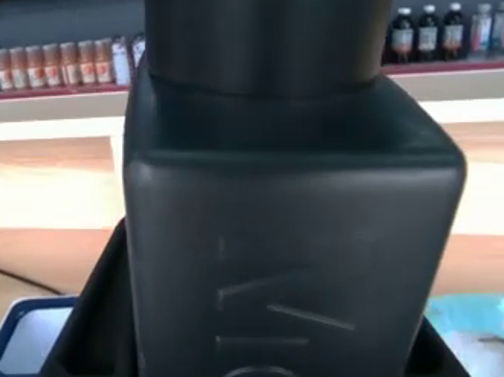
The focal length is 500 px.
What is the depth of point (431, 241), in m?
0.057
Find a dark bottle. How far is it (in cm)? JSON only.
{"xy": [452, 23], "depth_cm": 157.6}
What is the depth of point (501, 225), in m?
0.520
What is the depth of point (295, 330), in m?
0.063
